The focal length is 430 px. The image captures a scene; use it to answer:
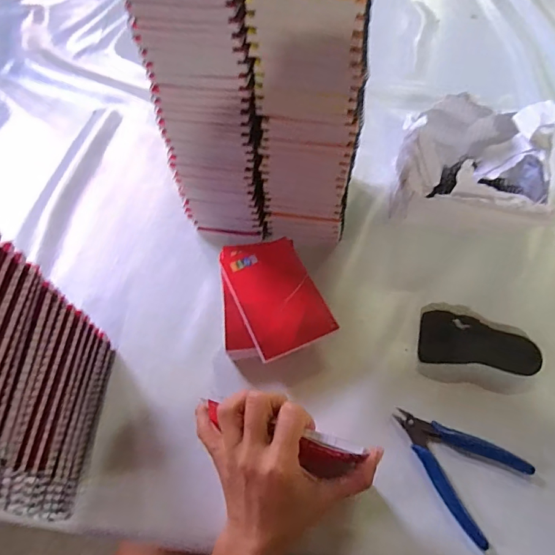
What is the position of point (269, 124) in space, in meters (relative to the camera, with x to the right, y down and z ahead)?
(-0.006, -0.142, 0.402)

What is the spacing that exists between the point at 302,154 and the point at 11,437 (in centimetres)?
32.9

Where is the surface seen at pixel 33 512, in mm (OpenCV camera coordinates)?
(-174, 169, 330)

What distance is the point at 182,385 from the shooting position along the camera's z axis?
0.44 meters

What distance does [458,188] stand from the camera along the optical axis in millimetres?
430

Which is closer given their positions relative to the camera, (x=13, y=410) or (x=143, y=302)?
(x=13, y=410)

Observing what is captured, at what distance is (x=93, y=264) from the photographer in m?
0.53

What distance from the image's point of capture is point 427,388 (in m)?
0.42

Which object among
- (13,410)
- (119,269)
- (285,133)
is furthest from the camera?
(119,269)

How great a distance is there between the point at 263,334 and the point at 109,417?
16.1 cm

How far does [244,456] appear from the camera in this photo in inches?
12.41

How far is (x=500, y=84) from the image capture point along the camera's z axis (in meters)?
0.71

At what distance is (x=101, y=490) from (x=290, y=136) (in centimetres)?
35.5

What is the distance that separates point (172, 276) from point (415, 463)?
1.060 feet

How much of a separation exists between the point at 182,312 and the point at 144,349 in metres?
0.05

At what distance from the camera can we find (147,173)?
0.61m

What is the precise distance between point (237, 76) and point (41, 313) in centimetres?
24.8

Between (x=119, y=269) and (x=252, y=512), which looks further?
(x=119, y=269)

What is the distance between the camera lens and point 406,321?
468mm

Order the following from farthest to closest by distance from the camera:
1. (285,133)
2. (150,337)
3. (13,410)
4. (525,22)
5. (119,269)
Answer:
1. (525,22)
2. (119,269)
3. (150,337)
4. (285,133)
5. (13,410)

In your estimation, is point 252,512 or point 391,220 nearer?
point 252,512

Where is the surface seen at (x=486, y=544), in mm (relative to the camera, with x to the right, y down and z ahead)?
(168, 215, 339)

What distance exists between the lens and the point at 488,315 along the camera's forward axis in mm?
474
